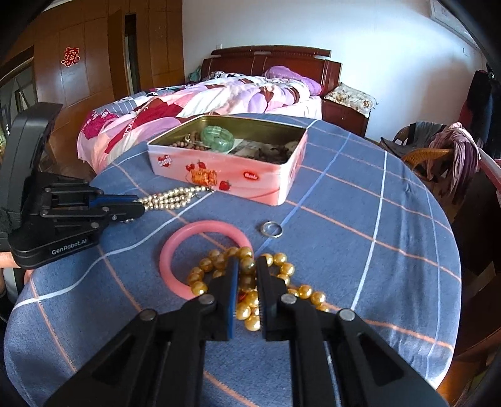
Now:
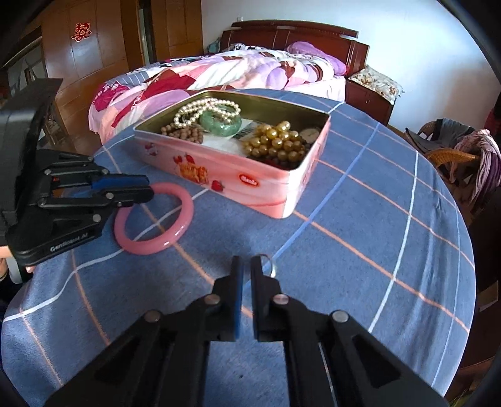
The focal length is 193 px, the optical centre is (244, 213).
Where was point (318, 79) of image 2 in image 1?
[295, 101]
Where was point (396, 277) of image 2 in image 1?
[376, 239]
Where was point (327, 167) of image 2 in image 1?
[308, 169]
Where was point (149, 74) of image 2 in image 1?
[137, 103]
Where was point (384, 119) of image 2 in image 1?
[360, 132]
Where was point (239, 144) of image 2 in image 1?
hidden
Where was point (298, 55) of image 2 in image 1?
[275, 79]
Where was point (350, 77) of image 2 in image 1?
[325, 96]
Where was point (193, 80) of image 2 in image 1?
[181, 108]
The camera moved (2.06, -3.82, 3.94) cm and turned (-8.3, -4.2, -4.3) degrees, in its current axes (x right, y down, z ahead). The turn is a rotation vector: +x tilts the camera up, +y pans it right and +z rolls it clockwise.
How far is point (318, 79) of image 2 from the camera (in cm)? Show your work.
Match in image 1: (295, 101)
Lens distortion: too large to triangulate
Depth ≈ 105.7 cm
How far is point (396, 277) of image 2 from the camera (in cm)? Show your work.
Match in image 1: (376, 239)
Lens distortion: too large to triangulate
Depth ≈ 11.4 cm
